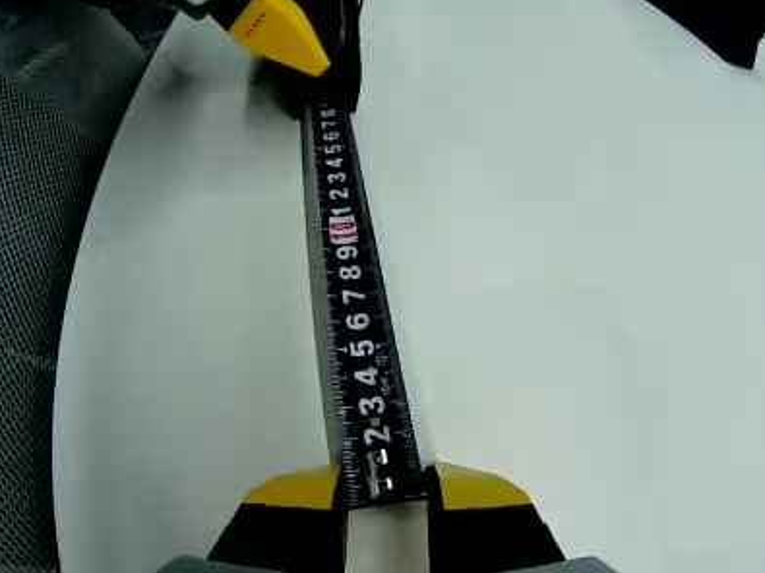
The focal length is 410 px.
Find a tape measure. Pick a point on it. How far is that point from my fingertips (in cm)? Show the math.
Where the fingertips would meet: at (385, 461), depth ≈ 12.5 cm
Tape measure: at (372, 428), depth ≈ 12.2 cm
Forward = object depth − fingertip depth = 12.2 − 12.5 = -0.3 cm
Right of the fingertips ≈ -0.4 cm
Down from the fingertips ≈ -1.3 cm
Straight-line distance = √(forward² + right² + down²) = √((-0.3)² + (-0.4)² + (-1.3)²) = 1.4 cm
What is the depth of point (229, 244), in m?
0.17
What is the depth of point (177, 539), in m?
0.11
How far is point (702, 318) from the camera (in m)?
0.15
